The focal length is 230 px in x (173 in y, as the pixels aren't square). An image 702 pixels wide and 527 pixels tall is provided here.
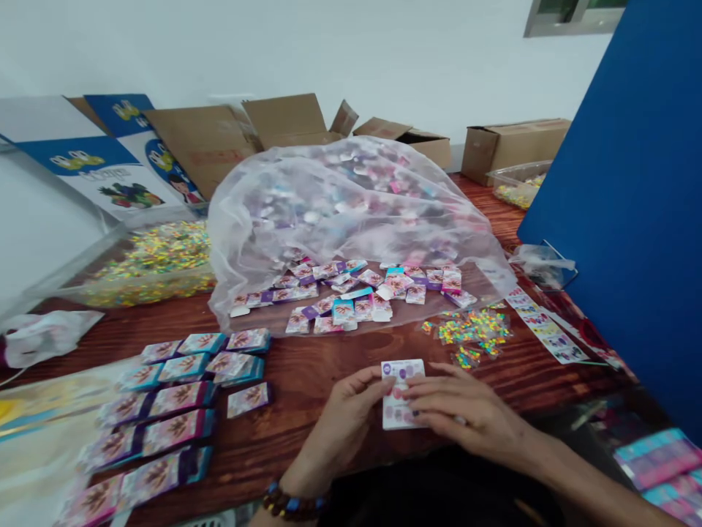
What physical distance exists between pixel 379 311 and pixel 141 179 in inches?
34.35

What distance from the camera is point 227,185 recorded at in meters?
0.676

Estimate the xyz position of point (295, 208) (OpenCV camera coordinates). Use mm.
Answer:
(-145, -201, 674)

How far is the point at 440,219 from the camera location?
65.5cm

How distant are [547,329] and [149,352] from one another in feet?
2.412

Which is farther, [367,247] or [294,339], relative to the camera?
[367,247]

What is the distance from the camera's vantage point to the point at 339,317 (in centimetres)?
47.0

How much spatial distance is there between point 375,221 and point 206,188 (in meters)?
0.731

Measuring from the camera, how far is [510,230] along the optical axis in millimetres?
640

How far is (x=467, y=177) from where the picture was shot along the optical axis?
3.312ft

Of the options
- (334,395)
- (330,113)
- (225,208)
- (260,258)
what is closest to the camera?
(334,395)

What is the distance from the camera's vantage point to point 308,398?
0.394 metres

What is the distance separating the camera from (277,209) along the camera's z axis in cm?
71.8

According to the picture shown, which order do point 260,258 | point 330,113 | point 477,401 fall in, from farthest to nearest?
point 330,113 > point 260,258 > point 477,401

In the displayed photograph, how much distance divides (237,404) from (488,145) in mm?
1214

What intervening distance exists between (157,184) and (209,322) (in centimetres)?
61.9

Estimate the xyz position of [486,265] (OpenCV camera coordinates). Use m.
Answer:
(0.341, 0.007, 0.524)

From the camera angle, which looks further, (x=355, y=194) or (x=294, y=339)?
(x=355, y=194)

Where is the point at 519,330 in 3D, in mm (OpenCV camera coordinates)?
(327, 175, 394)

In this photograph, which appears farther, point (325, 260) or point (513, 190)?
point (513, 190)

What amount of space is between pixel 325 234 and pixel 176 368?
0.479m

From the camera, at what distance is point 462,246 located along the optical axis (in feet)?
1.862

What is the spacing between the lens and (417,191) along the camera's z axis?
27.68 inches
